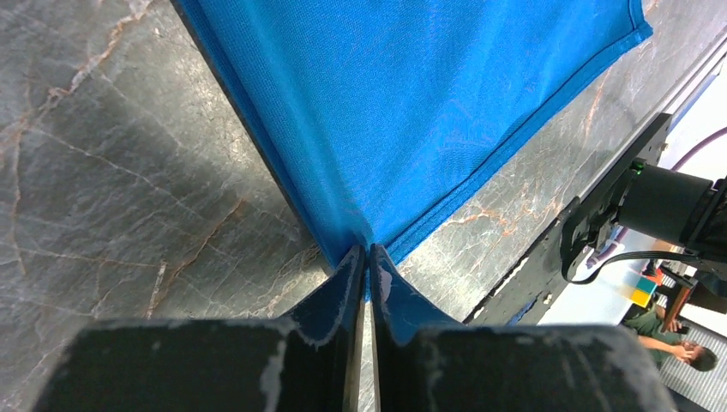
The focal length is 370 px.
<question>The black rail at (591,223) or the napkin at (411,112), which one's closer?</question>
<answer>the napkin</answer>
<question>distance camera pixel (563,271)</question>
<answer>337 mm</answer>
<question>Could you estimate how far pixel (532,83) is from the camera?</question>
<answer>191 mm</answer>
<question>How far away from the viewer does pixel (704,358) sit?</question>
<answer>2834 mm</answer>
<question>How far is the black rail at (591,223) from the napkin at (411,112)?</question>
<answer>263 mm</answer>
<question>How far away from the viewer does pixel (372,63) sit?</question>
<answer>122 mm</answer>
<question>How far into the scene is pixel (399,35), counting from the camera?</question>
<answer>125 mm</answer>
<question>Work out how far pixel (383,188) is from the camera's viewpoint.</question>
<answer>148 mm</answer>
